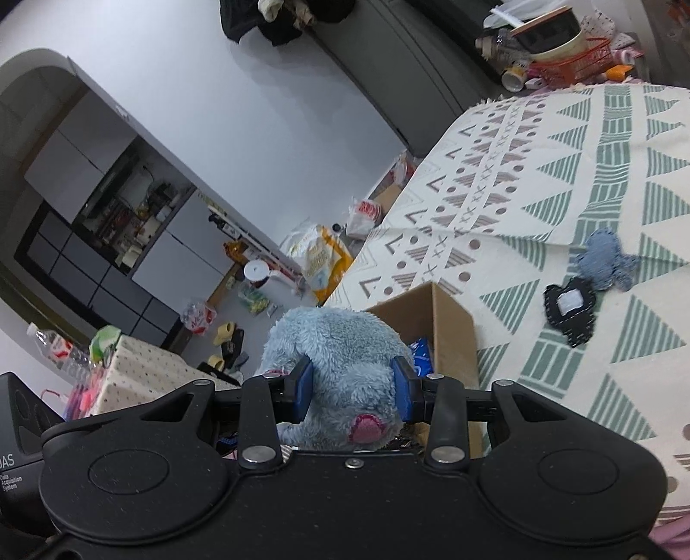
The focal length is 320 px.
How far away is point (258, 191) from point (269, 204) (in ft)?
0.259

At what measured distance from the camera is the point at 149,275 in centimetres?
213.2

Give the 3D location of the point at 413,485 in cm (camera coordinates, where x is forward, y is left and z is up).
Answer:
(4.8, -1.0, -3.6)

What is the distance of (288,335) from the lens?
0.154 m

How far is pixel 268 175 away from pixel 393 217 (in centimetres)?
94.5

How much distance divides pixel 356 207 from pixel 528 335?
49.61 inches

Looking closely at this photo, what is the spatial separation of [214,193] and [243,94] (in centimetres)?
47.1

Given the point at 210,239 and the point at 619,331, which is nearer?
the point at 619,331

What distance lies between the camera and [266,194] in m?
1.359

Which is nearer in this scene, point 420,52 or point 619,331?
point 619,331

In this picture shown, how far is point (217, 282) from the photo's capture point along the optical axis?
246.4 centimetres

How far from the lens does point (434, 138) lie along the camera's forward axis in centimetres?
152.0

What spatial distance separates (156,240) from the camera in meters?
2.114

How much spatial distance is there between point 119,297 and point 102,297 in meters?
0.175

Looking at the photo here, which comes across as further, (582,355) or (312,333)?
(582,355)

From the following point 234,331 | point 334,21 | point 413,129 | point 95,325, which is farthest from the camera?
point 95,325

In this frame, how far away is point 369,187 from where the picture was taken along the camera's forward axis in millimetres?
1626

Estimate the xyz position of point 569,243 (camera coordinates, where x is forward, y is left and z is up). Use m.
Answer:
(0.298, -0.240, 0.045)

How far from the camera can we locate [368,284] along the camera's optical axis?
0.537 m

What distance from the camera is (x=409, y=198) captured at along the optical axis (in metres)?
0.607

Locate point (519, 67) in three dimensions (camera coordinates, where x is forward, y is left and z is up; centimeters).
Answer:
(61.3, -42.9, 56.0)

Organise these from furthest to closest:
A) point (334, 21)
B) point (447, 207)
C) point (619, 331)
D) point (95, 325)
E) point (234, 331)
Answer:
point (95, 325)
point (234, 331)
point (334, 21)
point (447, 207)
point (619, 331)

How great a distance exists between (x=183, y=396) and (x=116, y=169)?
110.30 inches
